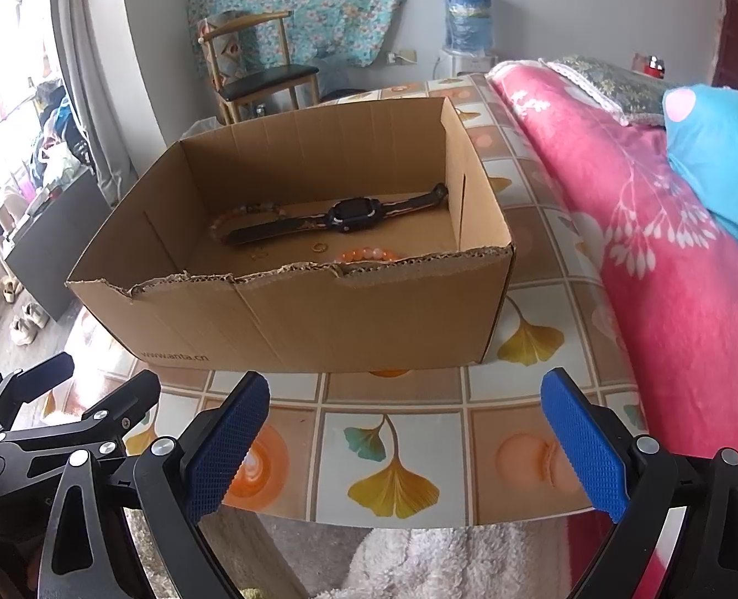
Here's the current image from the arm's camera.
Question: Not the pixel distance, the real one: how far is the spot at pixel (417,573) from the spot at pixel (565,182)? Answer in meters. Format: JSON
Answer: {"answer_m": 0.441}

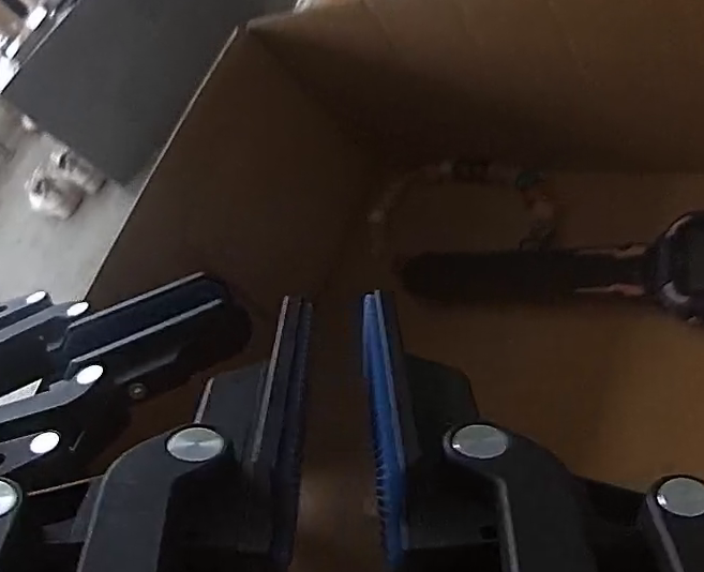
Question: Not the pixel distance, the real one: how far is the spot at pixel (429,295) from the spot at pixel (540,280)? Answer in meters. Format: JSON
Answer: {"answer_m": 0.055}

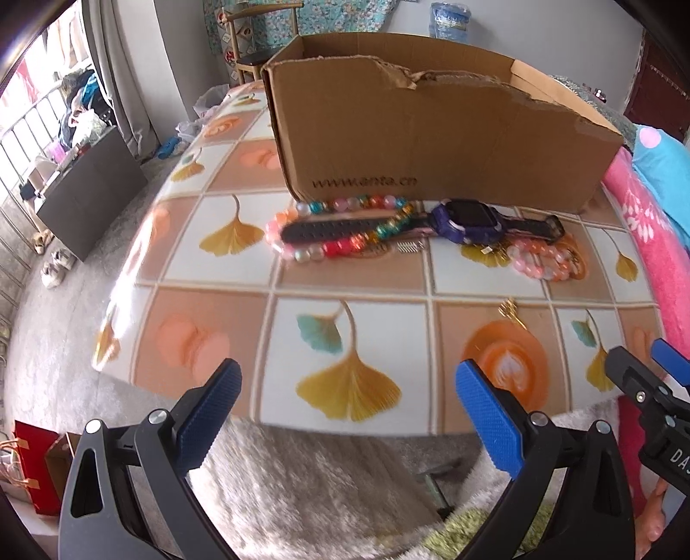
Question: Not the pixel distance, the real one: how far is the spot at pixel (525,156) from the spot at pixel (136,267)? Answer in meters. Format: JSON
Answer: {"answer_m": 0.337}

